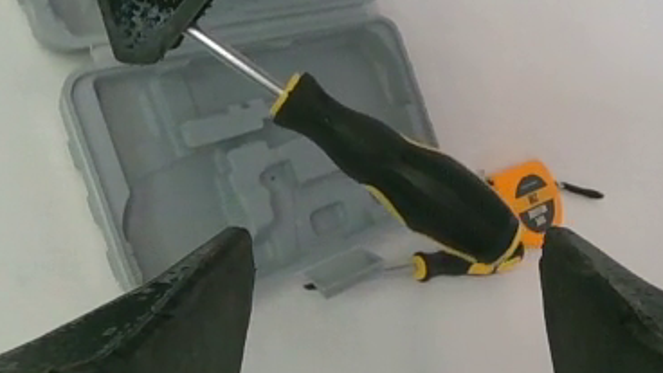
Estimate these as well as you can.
> Suppose the screwdriver seen at (436, 197) gets nudged to the left in the picture; would it end up more centred?
yes
> Using clock directions with 12 straight ahead, is the grey case seen at (179, 152) nearer 3 o'clock or 9 o'clock for someone in front of the camera facing it?
3 o'clock
